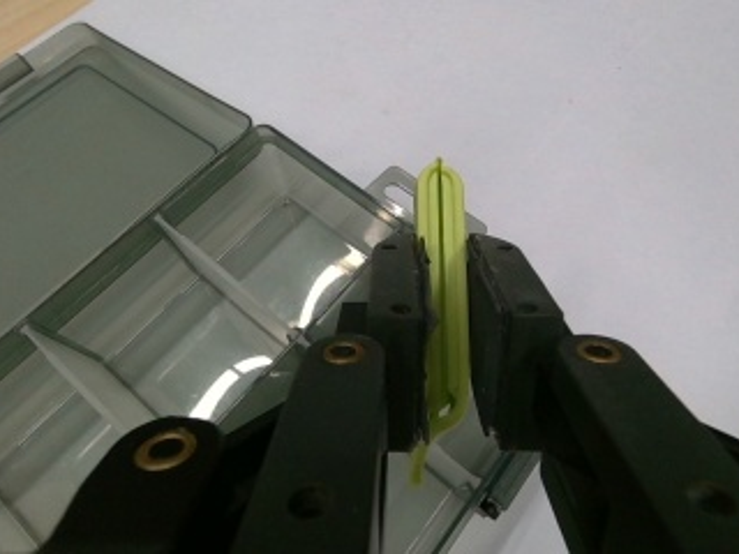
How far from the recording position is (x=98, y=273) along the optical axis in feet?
0.529

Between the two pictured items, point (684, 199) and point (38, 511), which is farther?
point (684, 199)

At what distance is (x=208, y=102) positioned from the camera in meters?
0.202

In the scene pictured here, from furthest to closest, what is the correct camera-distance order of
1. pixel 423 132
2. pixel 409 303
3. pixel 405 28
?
pixel 405 28 → pixel 423 132 → pixel 409 303

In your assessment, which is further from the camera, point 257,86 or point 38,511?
point 257,86

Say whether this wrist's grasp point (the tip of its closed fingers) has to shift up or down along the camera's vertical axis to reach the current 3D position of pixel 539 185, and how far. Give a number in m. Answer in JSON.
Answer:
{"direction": "up", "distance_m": 0.041}

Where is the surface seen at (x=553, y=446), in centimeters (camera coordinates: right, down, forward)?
(2.8, 2.6, 7.4)

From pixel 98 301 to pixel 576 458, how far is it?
18.3 cm

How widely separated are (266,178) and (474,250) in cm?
13.5

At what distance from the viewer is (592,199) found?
204 mm

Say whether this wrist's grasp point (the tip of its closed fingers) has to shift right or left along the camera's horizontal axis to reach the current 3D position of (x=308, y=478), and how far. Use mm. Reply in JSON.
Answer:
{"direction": "left", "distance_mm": 25}

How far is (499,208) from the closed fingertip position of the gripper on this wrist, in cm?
10.5

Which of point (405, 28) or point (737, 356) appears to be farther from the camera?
point (405, 28)

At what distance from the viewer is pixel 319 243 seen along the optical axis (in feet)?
0.663

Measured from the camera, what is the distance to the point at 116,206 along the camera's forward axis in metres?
0.212

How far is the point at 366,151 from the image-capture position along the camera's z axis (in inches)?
8.68

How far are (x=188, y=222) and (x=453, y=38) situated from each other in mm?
161

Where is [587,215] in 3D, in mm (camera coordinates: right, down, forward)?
(91, -25, 201)

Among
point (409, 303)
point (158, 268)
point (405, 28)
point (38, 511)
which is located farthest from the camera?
point (405, 28)

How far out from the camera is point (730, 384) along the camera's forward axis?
169 millimetres

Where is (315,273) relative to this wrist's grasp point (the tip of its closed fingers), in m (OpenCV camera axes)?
(-0.039, -0.003, 0.086)

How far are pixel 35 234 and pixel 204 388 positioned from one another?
97mm

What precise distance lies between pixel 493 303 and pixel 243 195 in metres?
0.153

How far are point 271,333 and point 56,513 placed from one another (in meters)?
0.087

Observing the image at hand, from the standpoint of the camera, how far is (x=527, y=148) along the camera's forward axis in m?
0.217

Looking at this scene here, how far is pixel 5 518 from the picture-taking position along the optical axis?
0.164 metres

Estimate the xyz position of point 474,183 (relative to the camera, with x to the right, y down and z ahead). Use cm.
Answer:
(4.5, -4.0, 21.1)
